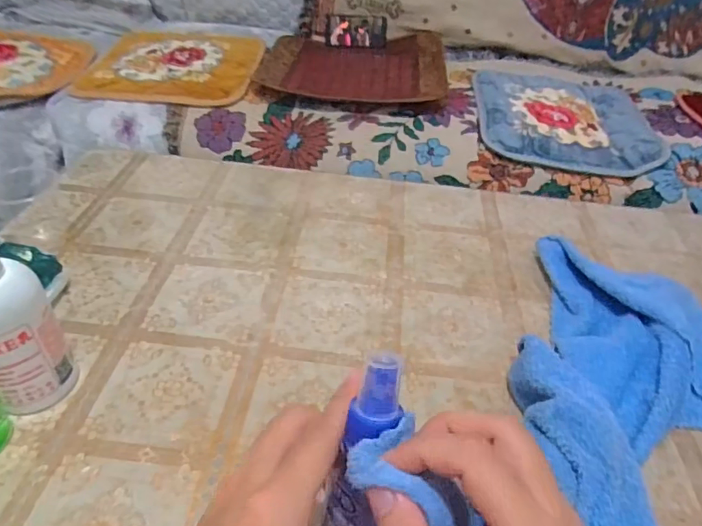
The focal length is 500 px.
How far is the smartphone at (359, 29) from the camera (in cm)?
131.7
